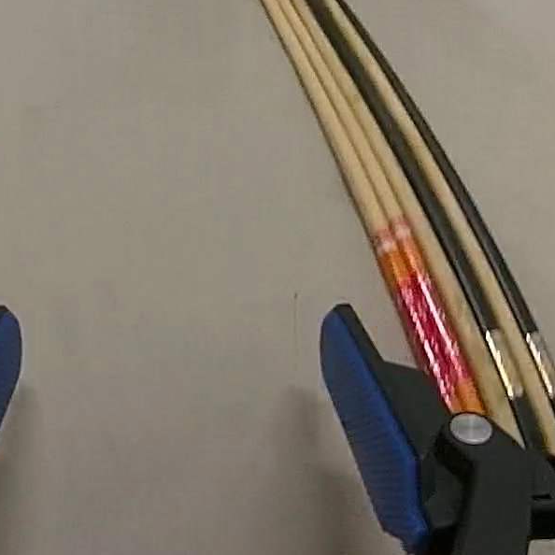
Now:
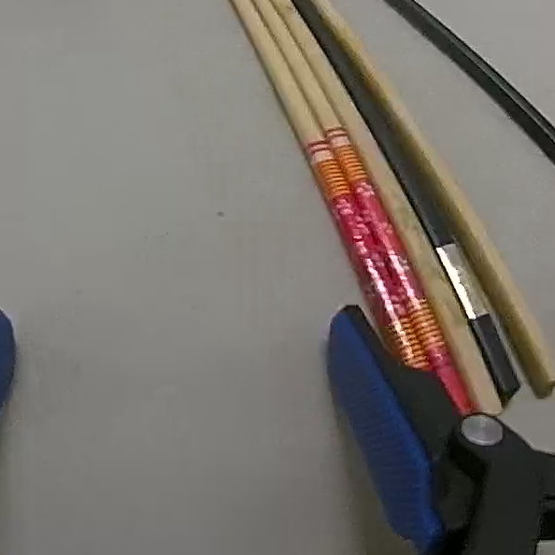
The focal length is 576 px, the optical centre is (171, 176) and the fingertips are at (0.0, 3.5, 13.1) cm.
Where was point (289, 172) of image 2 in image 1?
[349, 253]
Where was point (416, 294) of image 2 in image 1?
[467, 375]
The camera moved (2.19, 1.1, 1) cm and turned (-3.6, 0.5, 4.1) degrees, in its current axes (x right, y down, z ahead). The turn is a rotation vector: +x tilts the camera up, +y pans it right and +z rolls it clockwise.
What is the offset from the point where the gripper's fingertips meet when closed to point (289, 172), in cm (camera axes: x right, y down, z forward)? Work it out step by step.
Match in image 1: (349, 253)
Lens distortion: too large to triangulate
Estimated depth ≈ 14.9 cm
Right of the camera = (x − centre x) × depth ÷ focal length = (289 − 171) × 14.9 ÷ 576 = 3.1 cm
Down from the camera = (y − centre y) × depth ÷ focal length = (172 − 176) × 14.9 ÷ 576 = -0.1 cm
Offset = (right, down, depth) − fingertips = (3.1, -0.1, 14.9) − (0.0, 3.5, 13.1) = (3.1, -3.6, 1.8) cm
Between the fingers? no
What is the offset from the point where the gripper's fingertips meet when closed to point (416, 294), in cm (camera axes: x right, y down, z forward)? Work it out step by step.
Match in image 1: (467, 375)
Lens distortion: too large to triangulate
Estimated depth ≈ 12.2 cm
Right of the camera ≈ 5.6 cm
Down from the camera ≈ 2.7 cm
Offset = (right, down, depth) − fingertips = (5.6, 2.7, 12.2) − (0.0, 3.5, 13.1) = (5.6, -0.8, -0.9) cm
Between the fingers? no
